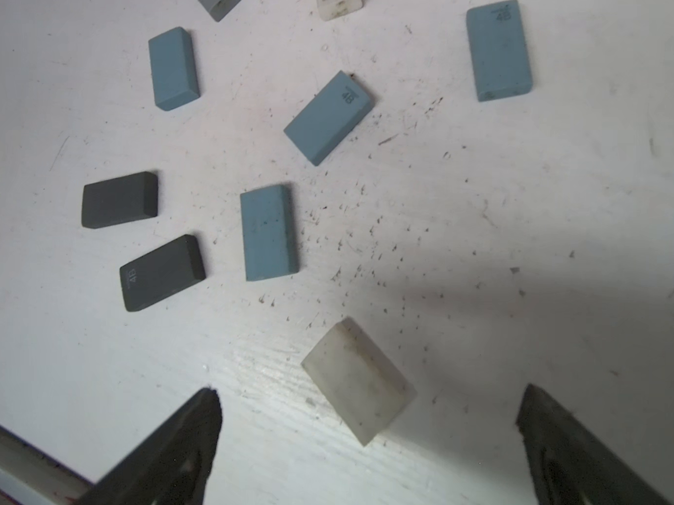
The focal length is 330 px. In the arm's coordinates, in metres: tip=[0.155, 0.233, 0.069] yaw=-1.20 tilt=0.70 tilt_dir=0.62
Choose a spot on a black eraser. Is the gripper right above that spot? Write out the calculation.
Black eraser: at (119, 200)
Spot straight below the gripper: (397, 362)
Offset right in the image ≈ -0.161 m
Offset up in the image ≈ 0.078 m
Image right, in the arm's axes = (cos(yaw), sin(yaw)) = (cos(-1.20), sin(-1.20)) = (0.362, -0.932)
Image up, in the arm's axes = (-sin(yaw), cos(yaw)) = (0.932, 0.362)
Move = offset right × image right + offset up × image up = -0.161 × (0.362, -0.932) + 0.078 × (0.932, 0.362) = (0.014, 0.178) m
Target = tip + move = (0.155, 0.233) + (0.014, 0.178) = (0.169, 0.411) m
Distance to move = √(0.014² + 0.178²) = 0.179 m
Lined up (within 0.02 m)? 0.179 ≥ 0.02, so no
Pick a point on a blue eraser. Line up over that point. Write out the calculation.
Blue eraser: at (495, 25)
Spot straight below the gripper: (397, 362)
Offset right in the image ≈ 0.053 m
Offset up in the image ≈ 0.152 m
Image right, in the arm's axes = (cos(yaw), sin(yaw)) = (cos(-1.20), sin(-1.20)) = (0.362, -0.932)
Image up, in the arm's axes = (-sin(yaw), cos(yaw)) = (0.932, 0.362)
Move = offset right × image right + offset up × image up = 0.053 × (0.362, -0.932) + 0.152 × (0.932, 0.362) = (0.161, 0.006) m
Target = tip + move = (0.155, 0.233) + (0.161, 0.006) = (0.316, 0.239) m
Distance to move = √(0.161² + 0.006²) = 0.161 m
Lined up already (within 0.02 m)? 0.161 ≥ 0.02, so no
